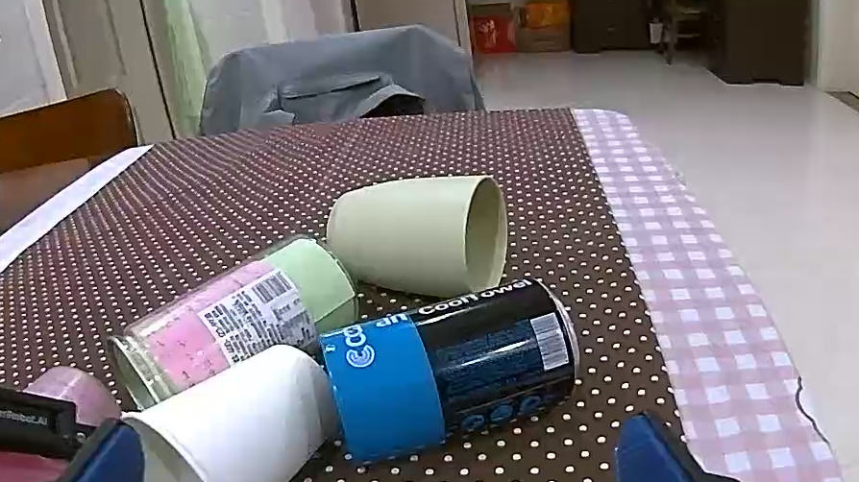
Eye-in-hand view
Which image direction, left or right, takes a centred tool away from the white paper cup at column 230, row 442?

right

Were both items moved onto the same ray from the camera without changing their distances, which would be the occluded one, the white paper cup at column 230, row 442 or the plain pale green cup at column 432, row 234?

the plain pale green cup

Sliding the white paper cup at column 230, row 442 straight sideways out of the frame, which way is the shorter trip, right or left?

left

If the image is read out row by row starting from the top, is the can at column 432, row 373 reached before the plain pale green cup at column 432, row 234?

no

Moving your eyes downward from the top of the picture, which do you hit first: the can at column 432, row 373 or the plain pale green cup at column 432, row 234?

the plain pale green cup

